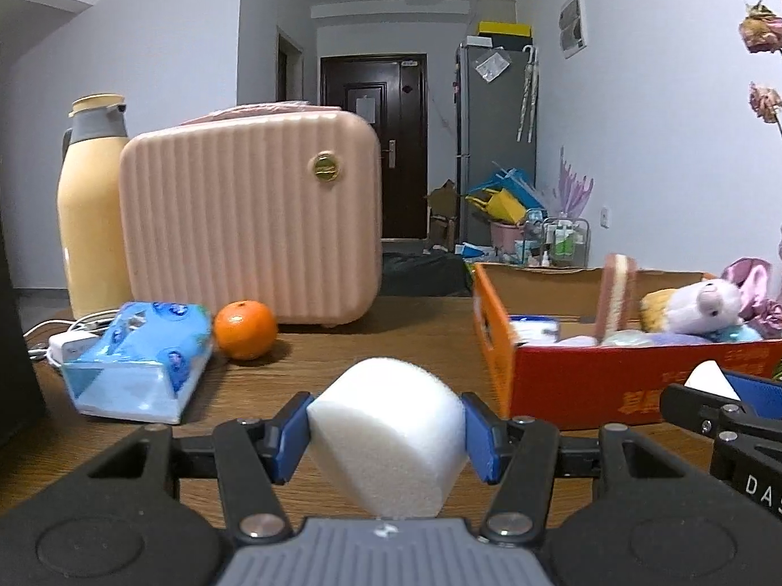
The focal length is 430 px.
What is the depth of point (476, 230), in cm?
302.4
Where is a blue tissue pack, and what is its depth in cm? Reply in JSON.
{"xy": [142, 373], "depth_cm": 28.1}
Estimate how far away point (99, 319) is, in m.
0.469
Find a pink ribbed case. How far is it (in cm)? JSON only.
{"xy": [227, 209], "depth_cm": 42.8}
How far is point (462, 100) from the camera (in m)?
2.802
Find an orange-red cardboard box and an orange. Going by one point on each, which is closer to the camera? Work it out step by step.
Orange-red cardboard box: at (574, 388), depth ≈ 27.5 cm
Orange: at (246, 324), depth ≈ 39.2 cm
Depths: 27.5 < 39.2
Closer: orange-red cardboard box
